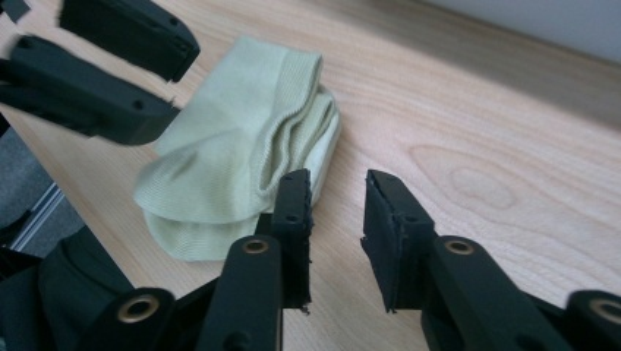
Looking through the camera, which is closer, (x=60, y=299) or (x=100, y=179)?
(x=100, y=179)

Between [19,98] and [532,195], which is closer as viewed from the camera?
[19,98]

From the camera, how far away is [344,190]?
141 mm

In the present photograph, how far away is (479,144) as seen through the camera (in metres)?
0.131

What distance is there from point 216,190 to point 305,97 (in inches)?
2.15

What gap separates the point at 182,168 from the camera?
0.448 feet

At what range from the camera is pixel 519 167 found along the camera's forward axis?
0.123 m

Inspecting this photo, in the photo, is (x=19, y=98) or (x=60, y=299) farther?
(x=60, y=299)

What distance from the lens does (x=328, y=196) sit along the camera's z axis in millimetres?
143

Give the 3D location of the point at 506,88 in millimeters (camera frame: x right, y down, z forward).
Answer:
(84, -37, 135)

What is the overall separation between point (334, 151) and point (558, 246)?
9.3 cm

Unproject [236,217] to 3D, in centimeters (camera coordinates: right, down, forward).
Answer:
(-3.0, 1.7, 13.1)

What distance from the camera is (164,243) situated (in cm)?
14.9

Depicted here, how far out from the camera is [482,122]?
133 mm

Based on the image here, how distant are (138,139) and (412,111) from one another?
0.366 ft

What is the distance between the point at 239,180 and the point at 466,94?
0.105 meters

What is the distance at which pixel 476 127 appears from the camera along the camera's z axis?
5.24 inches
